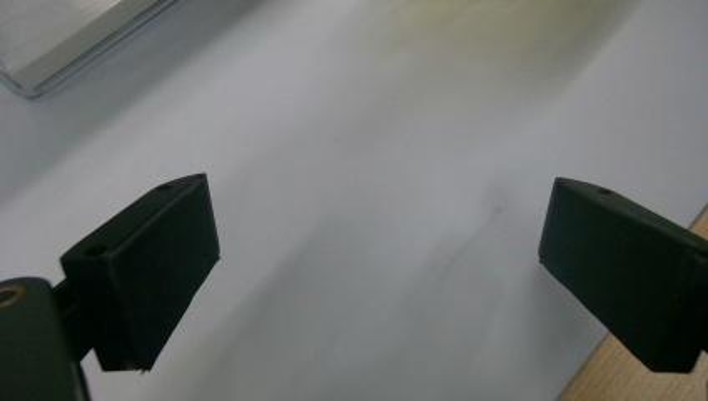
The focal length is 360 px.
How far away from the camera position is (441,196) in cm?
12.7

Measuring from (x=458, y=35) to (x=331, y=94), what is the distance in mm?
62

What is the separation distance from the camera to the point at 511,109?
13.9 centimetres

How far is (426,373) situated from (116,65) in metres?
0.20

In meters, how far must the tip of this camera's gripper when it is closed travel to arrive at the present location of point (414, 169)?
0.03

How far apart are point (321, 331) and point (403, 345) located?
0.083 feet

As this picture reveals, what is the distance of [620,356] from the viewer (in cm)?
10.3

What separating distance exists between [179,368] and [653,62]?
0.672 feet

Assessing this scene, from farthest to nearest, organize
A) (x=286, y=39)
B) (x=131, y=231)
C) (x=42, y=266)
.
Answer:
(x=286, y=39) → (x=42, y=266) → (x=131, y=231)

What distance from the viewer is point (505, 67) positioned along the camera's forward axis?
0.487ft

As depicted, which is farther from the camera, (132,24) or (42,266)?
(132,24)

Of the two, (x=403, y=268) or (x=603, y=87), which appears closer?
(x=403, y=268)

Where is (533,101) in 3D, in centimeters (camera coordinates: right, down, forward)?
(7.0, -3.8, 14.0)

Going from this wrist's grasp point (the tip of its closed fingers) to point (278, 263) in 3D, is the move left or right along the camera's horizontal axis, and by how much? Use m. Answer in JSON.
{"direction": "left", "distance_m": 0.036}

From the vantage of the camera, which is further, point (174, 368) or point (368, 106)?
point (368, 106)

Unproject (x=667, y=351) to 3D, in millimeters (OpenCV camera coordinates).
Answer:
(57, 28, 65)

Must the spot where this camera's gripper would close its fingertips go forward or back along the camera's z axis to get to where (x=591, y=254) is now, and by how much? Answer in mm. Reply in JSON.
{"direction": "back", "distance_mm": 33}

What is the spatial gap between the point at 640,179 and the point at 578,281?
0.06m

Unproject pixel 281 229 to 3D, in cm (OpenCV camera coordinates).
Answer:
(-2.5, 1.1, 12.9)

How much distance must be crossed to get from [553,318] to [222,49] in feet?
0.57

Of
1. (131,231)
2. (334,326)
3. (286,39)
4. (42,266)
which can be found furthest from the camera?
(286,39)

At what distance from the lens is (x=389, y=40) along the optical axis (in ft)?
0.53

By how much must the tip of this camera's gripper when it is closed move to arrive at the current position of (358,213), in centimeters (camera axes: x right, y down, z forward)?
(-0.9, -0.2, 1.5)

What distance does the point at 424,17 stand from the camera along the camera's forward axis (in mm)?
165

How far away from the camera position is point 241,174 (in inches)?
5.54

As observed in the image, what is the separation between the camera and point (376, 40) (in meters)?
0.16

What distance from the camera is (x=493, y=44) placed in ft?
0.51
